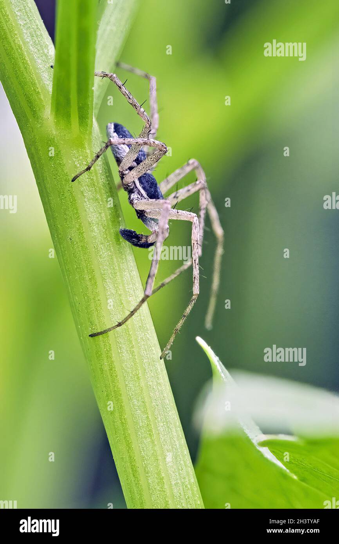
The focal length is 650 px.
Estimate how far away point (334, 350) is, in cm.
3.3
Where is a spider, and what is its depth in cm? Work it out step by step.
Position in the image: (157, 202)
Edge pixels: (119, 62), (209, 328)
Size in the image = sqrt((209 - 119)^2 + (328 - 62)^2) = 281 px
Physical size ≈ 1.3 cm
Depth = focal length * physical size / size in the image = 650 * 1.3 / 281 = 3.0 cm
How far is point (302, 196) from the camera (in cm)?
3.6
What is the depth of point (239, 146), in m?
0.033
